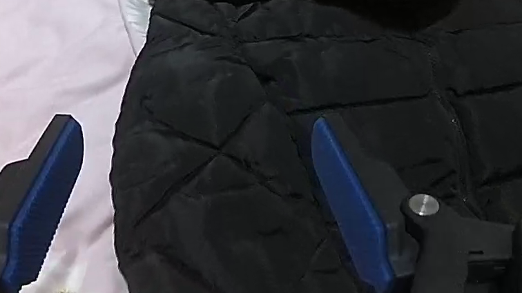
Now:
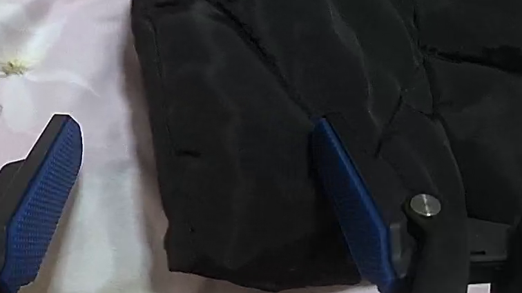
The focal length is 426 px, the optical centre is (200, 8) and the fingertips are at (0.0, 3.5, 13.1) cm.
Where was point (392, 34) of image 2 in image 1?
[292, 229]
